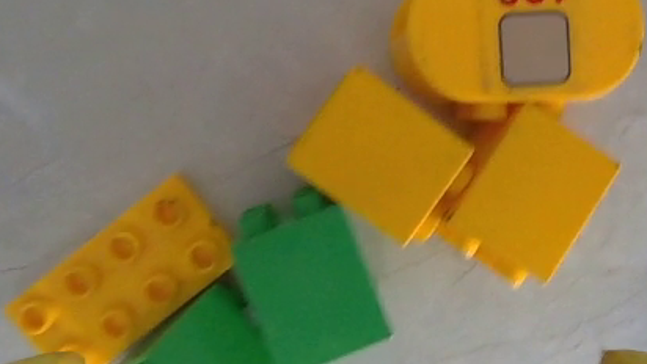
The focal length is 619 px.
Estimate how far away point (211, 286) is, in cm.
18.2
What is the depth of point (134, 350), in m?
0.18
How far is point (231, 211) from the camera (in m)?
0.19
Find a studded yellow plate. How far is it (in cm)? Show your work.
Position in the image: (125, 273)
Edge pixels: (90, 238), (158, 322)
Size in pixels = sqrt((158 - 90)^2 + (322 - 238)^2) = 108 px
Physical size ≈ 3.1 cm
Distance = focal length * physical size / size in pixels = 619 * 3.1 / 108 = 17.8 cm
